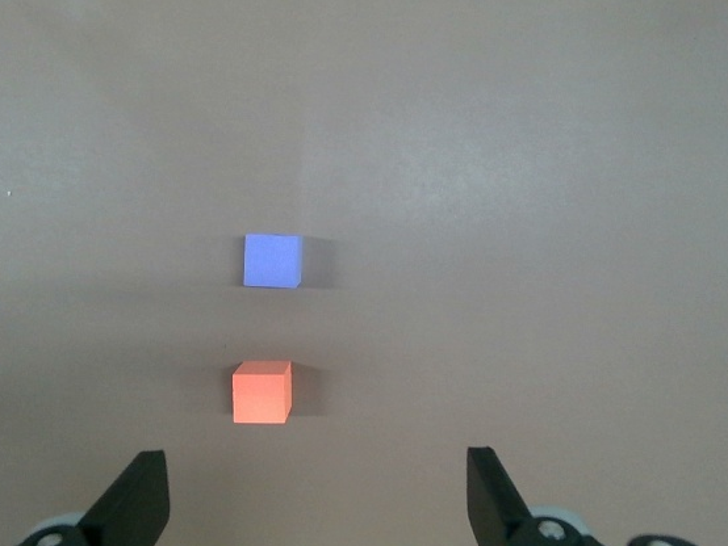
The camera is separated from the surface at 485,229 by 63.9 centimeters.
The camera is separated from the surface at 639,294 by 64.7 centimeters.
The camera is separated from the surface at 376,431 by 66.7 centimeters.
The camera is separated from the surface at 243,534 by 68.3 centimeters.
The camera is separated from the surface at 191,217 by 63.5 centimeters.
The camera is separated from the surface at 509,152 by 62.9 centimeters.
